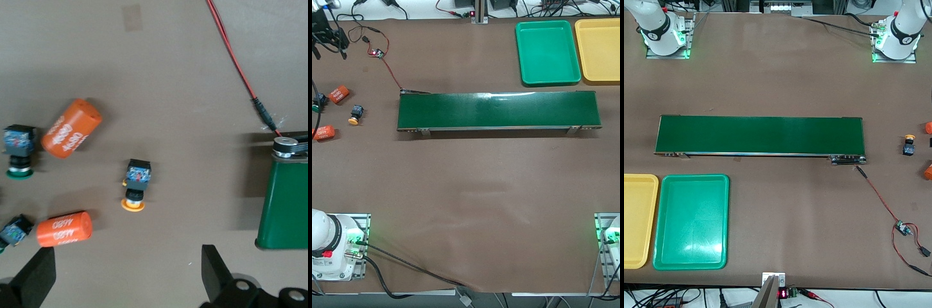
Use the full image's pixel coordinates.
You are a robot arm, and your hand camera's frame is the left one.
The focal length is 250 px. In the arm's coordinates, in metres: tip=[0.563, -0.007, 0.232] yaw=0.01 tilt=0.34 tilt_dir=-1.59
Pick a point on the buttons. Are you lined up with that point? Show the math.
Buttons: at (134, 186)
Where the gripper would land: (139, 133)
Error right in the picture ≈ -0.010 m
Error up in the picture ≈ -0.076 m
Picture right, in the arm's axes = (cos(yaw), sin(yaw)) = (cos(0.01), sin(0.01)) = (1.000, 0.010)
Picture up, in the arm's axes = (-sin(yaw), cos(yaw)) = (-0.010, 1.000)
Move = error right × picture right + error up × picture up = -0.010 × (1.000, 0.010) + (-0.076) × (-0.010, 1.000) = (-0.009, -0.076) m
Target = tip + move = (0.563, -0.007) + (-0.009, -0.076) = (0.554, -0.083) m
Length of the move = √((-0.009)² + (-0.076)²) = 0.077 m
Lined up (within 0.02 m)? 0.077 ≥ 0.02, so no
